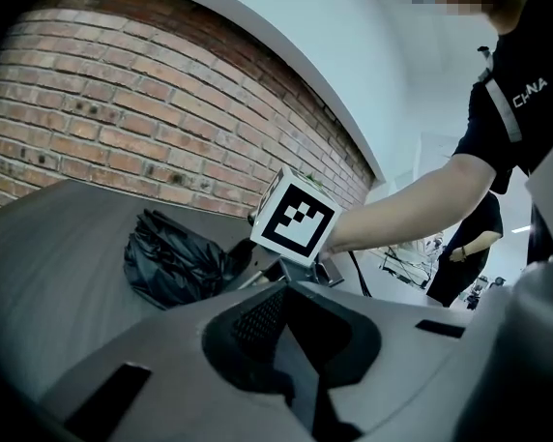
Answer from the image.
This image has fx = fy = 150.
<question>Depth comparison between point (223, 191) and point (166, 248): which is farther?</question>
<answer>point (223, 191)</answer>
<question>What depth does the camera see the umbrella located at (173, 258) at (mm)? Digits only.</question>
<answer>140</answer>
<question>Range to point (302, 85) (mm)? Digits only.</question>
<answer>522</answer>
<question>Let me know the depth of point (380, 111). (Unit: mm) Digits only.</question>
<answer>746</answer>
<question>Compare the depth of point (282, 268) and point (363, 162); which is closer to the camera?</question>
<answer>point (282, 268)</answer>
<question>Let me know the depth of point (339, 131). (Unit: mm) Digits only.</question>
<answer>776</answer>
